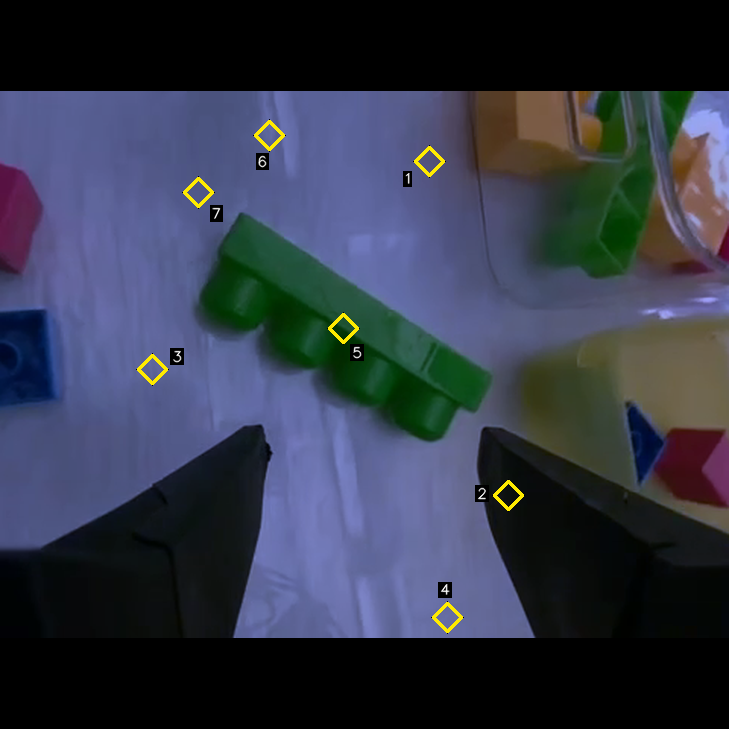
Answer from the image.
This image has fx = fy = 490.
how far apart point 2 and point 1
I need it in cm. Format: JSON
{"result_cm": 20.5}
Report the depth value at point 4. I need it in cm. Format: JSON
{"result_cm": 24.1}
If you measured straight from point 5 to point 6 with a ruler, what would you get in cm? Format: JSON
{"result_cm": 10.2}
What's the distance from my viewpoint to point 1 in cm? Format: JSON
{"result_cm": 25.7}
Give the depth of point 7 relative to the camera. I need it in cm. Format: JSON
{"result_cm": 21.0}
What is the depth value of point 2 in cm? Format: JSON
{"result_cm": 10.0}
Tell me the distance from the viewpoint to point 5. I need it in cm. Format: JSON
{"result_cm": 19.7}
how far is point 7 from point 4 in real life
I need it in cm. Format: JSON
{"result_cm": 23.0}
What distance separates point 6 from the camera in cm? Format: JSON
{"result_cm": 22.5}
